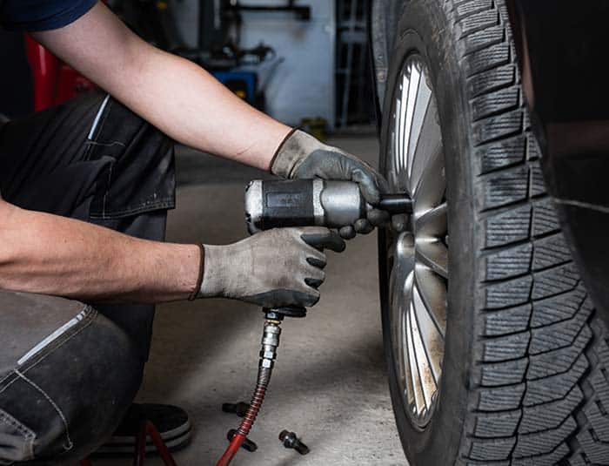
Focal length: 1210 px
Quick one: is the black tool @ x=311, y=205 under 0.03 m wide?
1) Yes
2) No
2)

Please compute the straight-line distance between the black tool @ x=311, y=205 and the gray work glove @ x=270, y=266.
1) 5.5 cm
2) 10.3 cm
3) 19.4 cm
2)

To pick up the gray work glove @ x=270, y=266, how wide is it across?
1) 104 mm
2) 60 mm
1)

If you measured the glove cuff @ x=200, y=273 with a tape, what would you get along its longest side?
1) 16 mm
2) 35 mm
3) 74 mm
3)

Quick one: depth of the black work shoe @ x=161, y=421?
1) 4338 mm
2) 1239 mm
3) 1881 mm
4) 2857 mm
3)

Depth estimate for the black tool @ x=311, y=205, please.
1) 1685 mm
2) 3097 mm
1)

